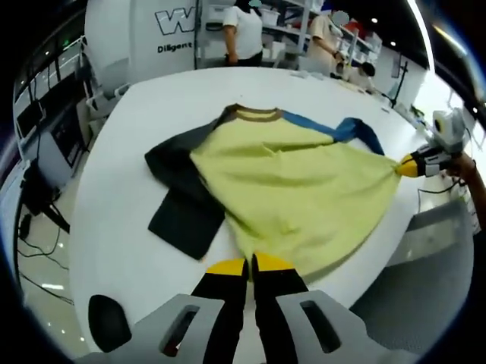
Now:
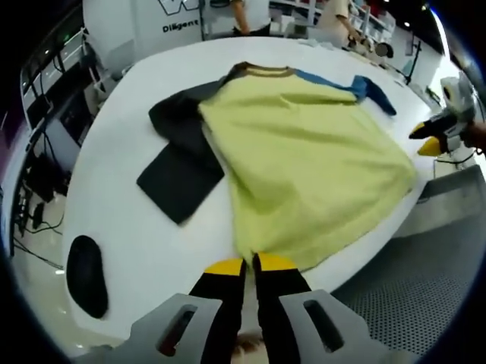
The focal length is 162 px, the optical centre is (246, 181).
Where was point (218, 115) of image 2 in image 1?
[221, 173]
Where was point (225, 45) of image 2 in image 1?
[217, 74]
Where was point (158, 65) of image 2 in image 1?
[150, 93]
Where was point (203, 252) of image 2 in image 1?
hidden
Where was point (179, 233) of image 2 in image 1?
hidden
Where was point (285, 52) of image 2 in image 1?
[276, 85]
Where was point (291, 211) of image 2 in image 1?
hidden
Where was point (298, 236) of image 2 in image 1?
hidden
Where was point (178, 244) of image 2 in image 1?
hidden
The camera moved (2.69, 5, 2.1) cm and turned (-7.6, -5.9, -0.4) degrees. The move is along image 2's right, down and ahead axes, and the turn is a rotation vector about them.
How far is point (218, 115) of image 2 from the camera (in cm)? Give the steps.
Same point in image 1: (221, 173)
Lens distortion: too large to triangulate
Depth: about 21.1 cm
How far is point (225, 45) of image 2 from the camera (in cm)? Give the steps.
Same point in image 1: (217, 74)
Lens distortion: too large to triangulate
Depth: about 55.3 cm
